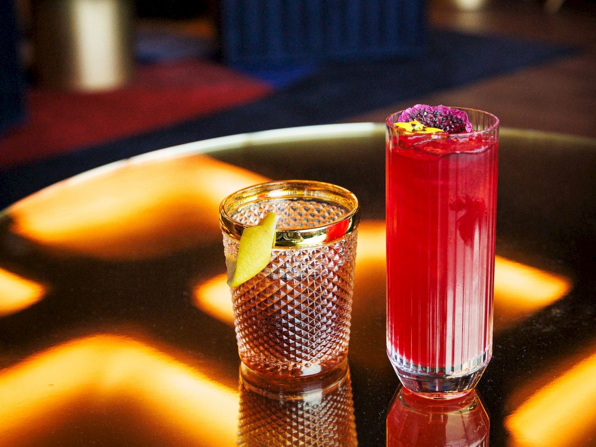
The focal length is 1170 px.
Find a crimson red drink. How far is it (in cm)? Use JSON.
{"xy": [441, 247], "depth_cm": 62.2}
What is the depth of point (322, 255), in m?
0.667
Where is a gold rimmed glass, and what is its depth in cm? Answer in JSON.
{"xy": [294, 278], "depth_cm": 66.6}
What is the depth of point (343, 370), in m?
0.694
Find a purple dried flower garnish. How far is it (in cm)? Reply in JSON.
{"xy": [438, 118], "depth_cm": 62.1}
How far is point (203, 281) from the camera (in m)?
0.830
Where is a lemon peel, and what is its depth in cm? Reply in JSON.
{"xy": [253, 251], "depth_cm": 64.5}
